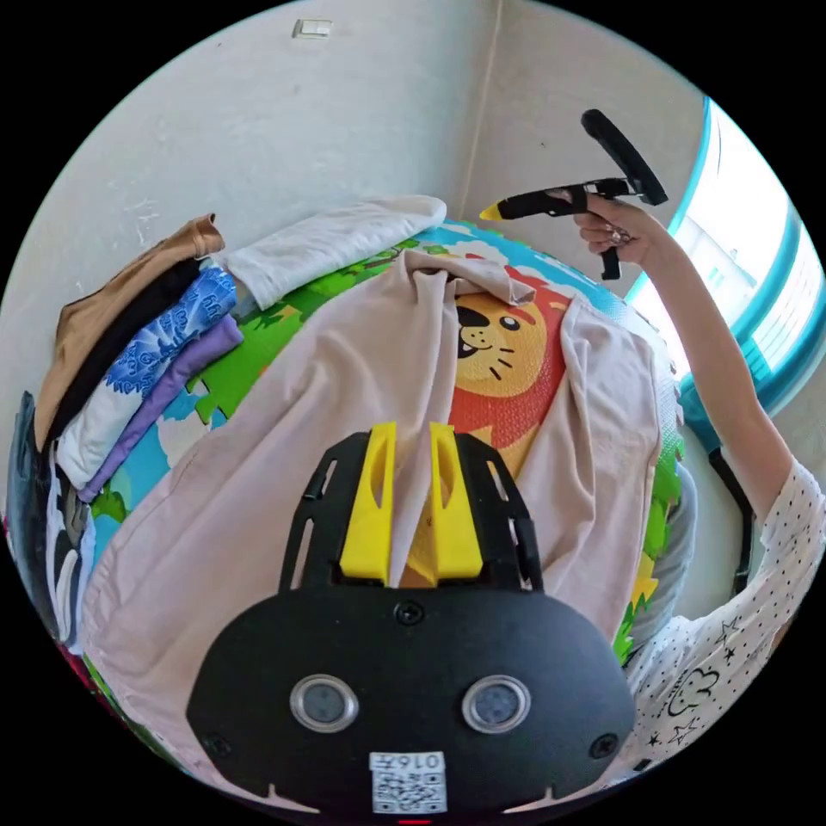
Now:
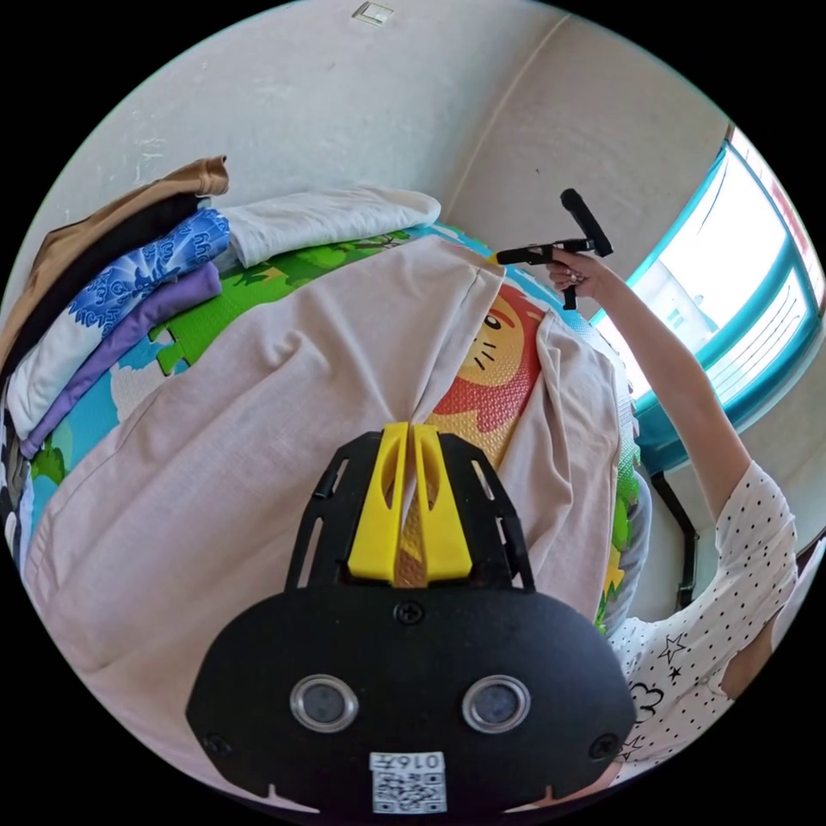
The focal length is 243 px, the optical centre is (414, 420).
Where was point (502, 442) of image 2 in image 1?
[519, 457]
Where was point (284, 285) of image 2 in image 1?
[298, 322]
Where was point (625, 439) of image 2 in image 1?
[666, 430]
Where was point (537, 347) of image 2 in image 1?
[561, 342]
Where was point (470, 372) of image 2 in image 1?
[484, 385]
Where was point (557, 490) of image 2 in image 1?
[580, 506]
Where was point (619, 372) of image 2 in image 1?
[660, 352]
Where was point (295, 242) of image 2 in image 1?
[303, 277]
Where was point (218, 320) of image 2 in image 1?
[244, 367]
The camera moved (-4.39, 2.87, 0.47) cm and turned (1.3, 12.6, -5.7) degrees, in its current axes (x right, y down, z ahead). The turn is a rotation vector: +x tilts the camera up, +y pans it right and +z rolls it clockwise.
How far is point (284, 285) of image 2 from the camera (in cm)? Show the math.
Same point in image 1: (298, 322)
Lens distortion: too large to triangulate
Depth ≈ 28.1 cm
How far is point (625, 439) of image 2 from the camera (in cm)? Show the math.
Same point in image 1: (666, 430)
Lens distortion: too large to triangulate
Depth ≈ 33.7 cm
